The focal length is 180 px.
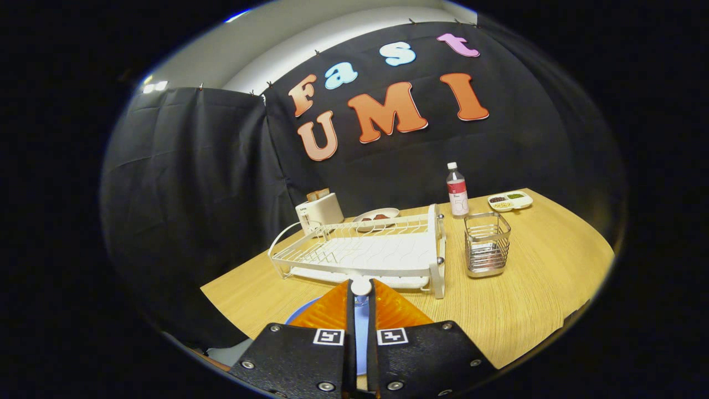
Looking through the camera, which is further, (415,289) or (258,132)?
(258,132)

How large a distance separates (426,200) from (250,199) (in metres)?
0.987

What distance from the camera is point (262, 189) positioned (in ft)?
3.391

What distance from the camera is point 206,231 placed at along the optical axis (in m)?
0.702

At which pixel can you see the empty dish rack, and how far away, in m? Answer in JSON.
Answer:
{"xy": [365, 249], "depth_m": 0.456}

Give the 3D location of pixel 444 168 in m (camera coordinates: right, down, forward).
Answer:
(0.370, -0.191, 0.718)

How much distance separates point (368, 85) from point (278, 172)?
85.1cm

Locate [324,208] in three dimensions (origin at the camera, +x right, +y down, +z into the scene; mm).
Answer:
(-140, 6, 708)

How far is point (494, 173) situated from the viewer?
24.23 inches

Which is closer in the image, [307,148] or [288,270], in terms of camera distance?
[288,270]

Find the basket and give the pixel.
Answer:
(487, 244)

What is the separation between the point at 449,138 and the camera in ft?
2.175

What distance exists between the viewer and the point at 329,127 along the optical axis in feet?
2.952

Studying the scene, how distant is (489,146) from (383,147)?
50.2 cm

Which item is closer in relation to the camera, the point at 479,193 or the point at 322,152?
the point at 479,193

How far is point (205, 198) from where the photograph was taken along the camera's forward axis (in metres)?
0.715

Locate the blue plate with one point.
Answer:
(361, 332)

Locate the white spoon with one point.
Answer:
(361,286)

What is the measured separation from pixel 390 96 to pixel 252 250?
4.002ft

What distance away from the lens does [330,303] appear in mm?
101

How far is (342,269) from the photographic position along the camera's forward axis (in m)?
0.273
